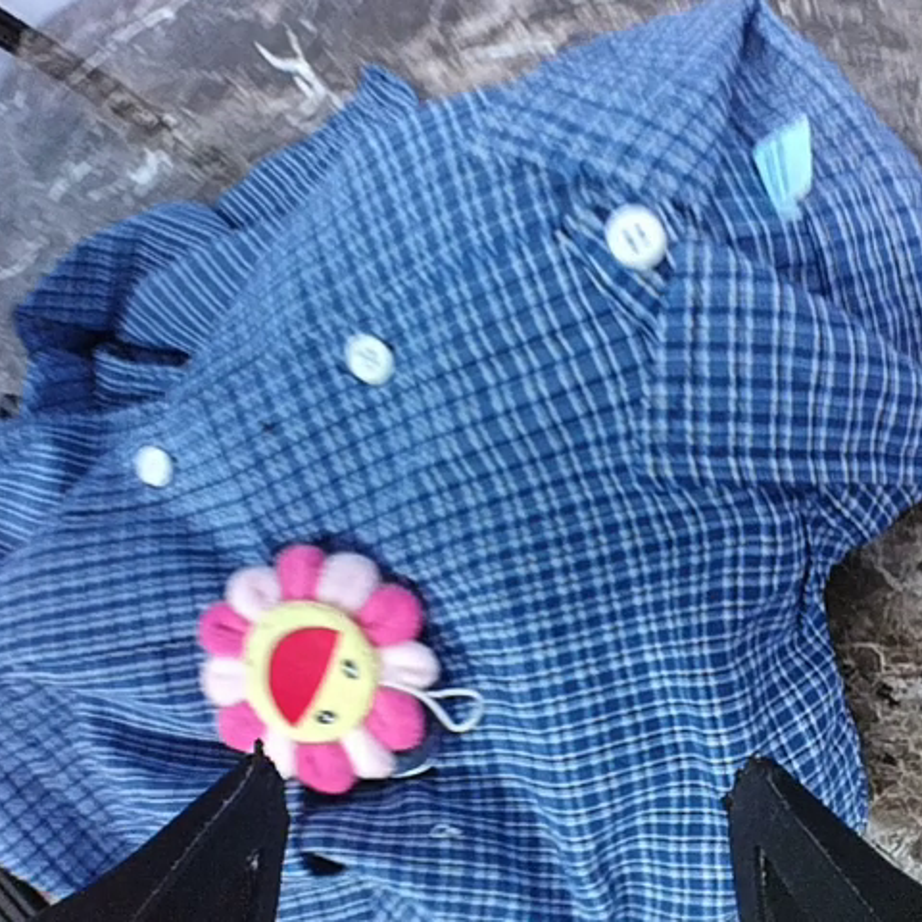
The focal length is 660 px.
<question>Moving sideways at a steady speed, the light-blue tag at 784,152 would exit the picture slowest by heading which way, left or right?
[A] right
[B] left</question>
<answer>B</answer>
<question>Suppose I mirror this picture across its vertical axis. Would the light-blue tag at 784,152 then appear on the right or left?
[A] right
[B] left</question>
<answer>B</answer>
